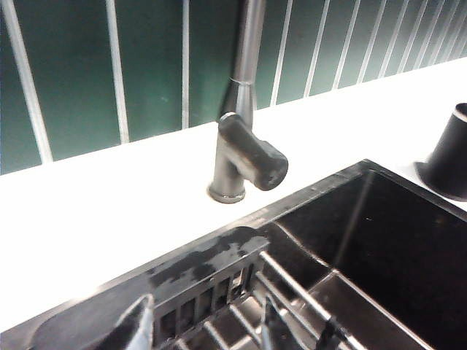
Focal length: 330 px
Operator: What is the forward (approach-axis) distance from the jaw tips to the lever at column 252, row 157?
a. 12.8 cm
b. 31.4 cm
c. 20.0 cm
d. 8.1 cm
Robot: c
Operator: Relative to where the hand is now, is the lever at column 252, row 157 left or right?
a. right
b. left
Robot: a
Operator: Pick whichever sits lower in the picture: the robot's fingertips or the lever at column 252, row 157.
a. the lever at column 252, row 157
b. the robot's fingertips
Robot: b
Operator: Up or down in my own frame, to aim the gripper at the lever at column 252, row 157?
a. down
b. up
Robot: a
